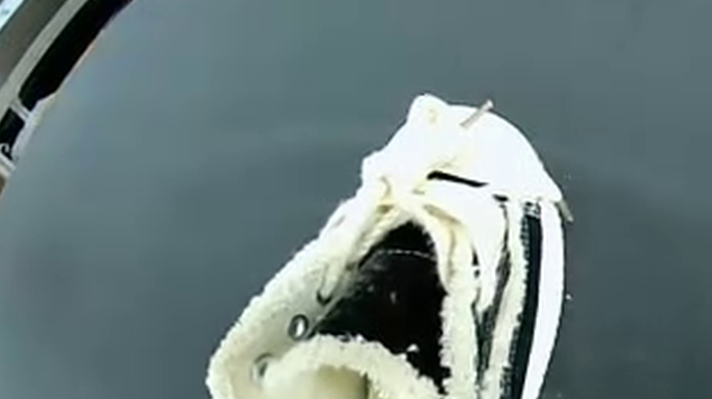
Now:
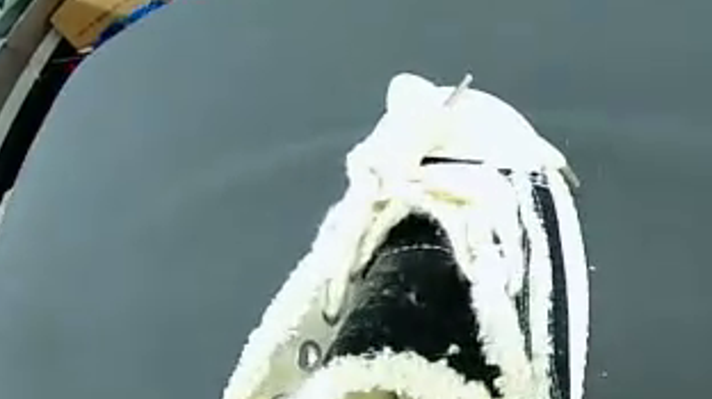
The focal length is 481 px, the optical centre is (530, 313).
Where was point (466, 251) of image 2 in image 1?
[447, 265]
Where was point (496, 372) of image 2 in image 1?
[446, 373]
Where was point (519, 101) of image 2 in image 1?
[533, 129]
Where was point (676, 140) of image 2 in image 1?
[676, 192]
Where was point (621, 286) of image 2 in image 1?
[593, 319]
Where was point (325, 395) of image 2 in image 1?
[303, 364]
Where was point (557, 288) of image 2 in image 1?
[527, 310]
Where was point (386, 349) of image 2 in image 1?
[359, 337]
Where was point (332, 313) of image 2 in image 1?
[324, 295]
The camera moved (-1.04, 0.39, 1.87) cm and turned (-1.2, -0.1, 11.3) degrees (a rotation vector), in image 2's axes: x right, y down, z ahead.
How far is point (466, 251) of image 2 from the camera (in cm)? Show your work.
Same point in image 1: (447, 265)
Lens distortion: small
Corrected for the turn = (447, 265) rotated by (1.2, 0.1, -11.3) degrees = (439, 272)
Shift in x = 439 - 466 = -27 px
Pixels from centre = 439 - 530 = -91 px
Depth = (focal length · move right - pixels from centre · move ahead) / shift = (481 · (-1.04) - (-91) · 1.87) / (-27) = (-500.24 - (-170.17)) / (-27) = -330.07 / (-27) = 12.2 cm
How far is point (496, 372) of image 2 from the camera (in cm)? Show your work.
Same point in image 1: (446, 373)
Lens distortion: small
Corrected for the turn = (446, 373) rotated by (1.2, 0.1, -11.3) degrees = (459, 378)
Shift in x = 459 - 496 = -37 px
Pixels from centre = 459 - 530 = -71 px
Depth = (focal length · move right - pixels from centre · move ahead) / shift = (481 · (-1.04) - (-71) · 1.87) / (-37) = (-500.24 - (-132.77)) / (-37) = -367.47 / (-37) = 9.9 cm
